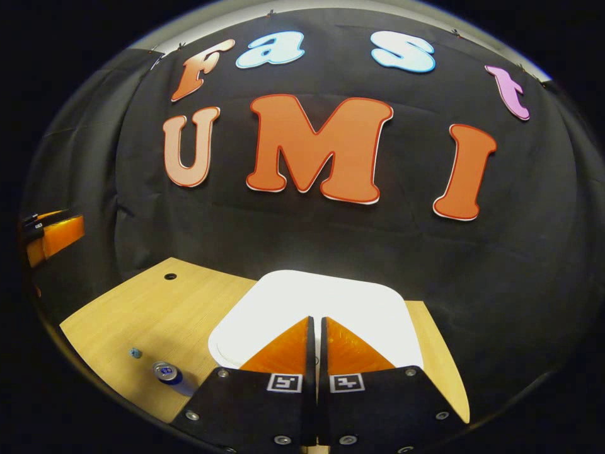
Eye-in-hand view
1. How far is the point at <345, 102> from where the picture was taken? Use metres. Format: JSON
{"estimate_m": 0.375}
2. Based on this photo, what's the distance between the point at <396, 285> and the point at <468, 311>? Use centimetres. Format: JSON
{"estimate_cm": 40.1}
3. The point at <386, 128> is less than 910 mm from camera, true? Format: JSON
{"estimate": true}
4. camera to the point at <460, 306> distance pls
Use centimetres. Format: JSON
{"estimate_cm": 52.5}
